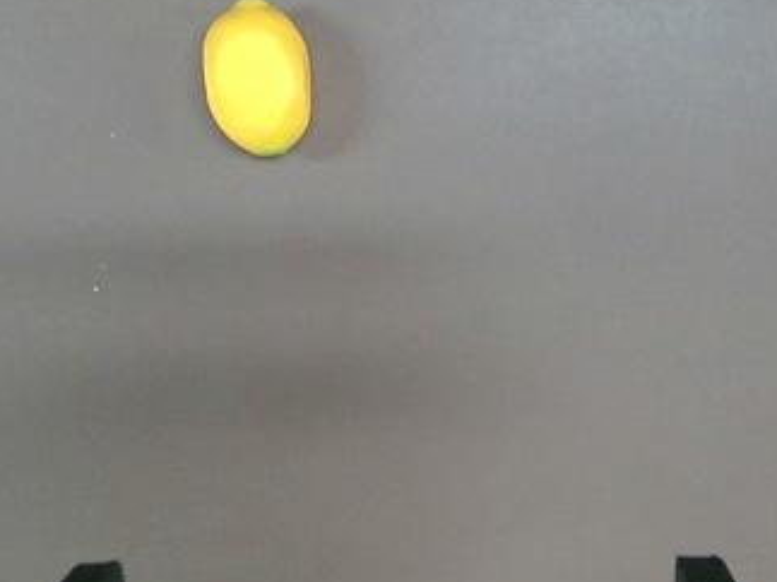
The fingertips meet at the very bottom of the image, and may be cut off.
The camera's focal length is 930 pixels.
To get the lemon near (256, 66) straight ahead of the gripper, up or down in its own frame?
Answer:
up
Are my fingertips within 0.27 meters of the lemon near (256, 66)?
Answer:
no
